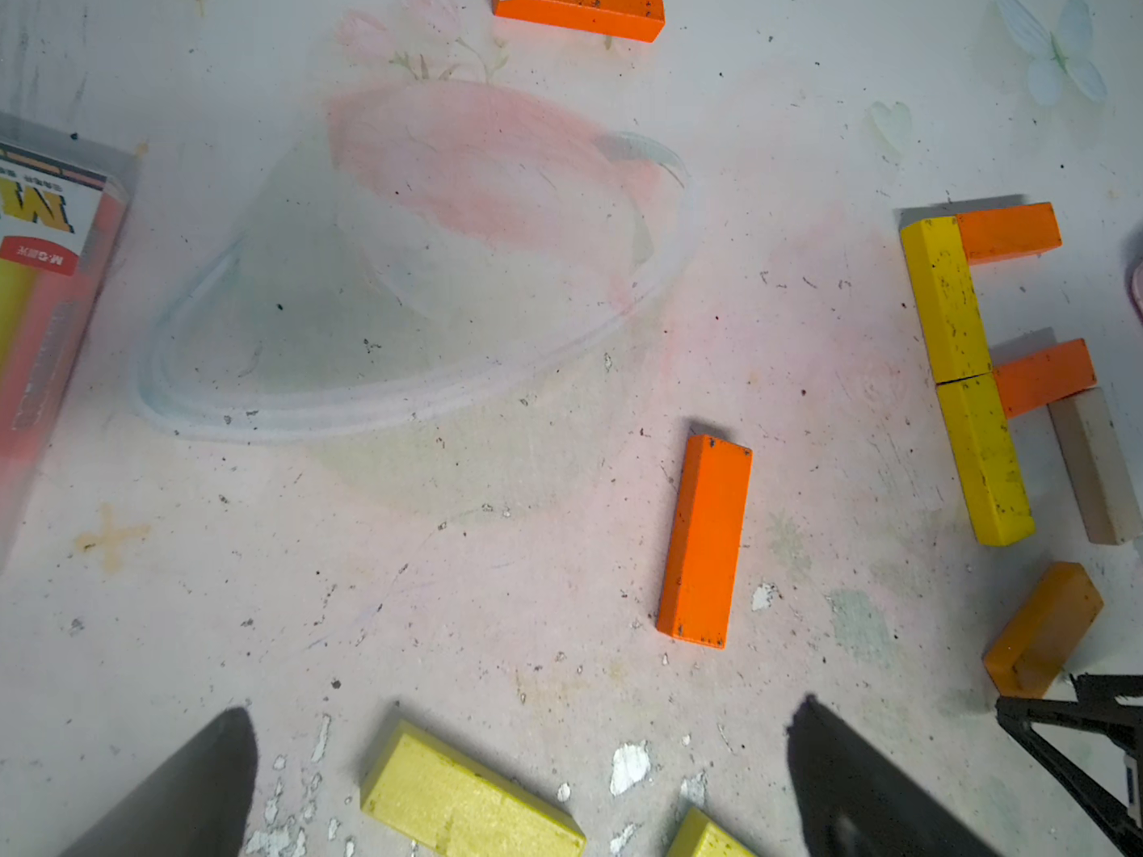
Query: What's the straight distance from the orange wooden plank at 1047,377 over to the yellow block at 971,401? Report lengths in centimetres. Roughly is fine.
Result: 7 centimetres
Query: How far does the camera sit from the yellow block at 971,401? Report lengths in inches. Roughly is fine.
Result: 12 inches
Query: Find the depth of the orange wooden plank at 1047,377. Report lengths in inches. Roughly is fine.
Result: 13 inches
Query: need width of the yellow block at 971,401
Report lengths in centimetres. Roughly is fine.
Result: 3 centimetres
